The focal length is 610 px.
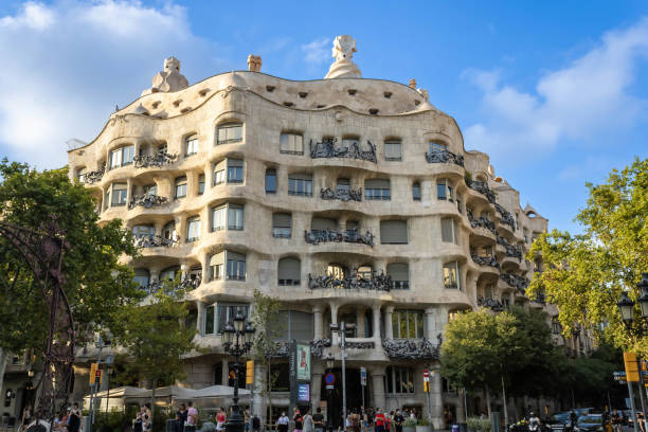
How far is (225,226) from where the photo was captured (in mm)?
39719

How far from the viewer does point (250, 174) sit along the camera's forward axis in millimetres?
41094

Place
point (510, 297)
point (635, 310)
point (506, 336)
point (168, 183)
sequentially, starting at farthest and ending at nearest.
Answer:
1. point (510, 297)
2. point (168, 183)
3. point (506, 336)
4. point (635, 310)

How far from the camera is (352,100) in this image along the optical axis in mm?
49469

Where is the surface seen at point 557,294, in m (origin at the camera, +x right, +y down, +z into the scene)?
(12.07, 4.08, 31.67)

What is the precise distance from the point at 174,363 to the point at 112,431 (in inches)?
178

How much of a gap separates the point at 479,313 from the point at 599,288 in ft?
31.2

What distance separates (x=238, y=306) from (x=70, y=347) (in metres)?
22.8

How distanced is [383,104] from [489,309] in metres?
18.2

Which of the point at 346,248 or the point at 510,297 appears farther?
the point at 510,297

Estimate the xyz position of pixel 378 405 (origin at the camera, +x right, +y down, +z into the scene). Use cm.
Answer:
(349, 1209, 3919)

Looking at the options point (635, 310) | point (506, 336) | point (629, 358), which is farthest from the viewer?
point (506, 336)

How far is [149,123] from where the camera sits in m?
45.9

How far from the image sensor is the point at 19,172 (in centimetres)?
2894

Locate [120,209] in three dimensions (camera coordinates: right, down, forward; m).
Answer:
(-14.71, -0.50, 44.22)

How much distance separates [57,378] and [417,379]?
2727cm

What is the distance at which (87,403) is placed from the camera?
3922 cm

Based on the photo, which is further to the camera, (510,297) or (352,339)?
(510,297)

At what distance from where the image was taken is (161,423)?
3116cm

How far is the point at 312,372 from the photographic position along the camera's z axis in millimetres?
39031

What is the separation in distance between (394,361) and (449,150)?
16329mm

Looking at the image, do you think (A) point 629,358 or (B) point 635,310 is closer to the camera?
(A) point 629,358

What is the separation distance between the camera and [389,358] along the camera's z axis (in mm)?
39531
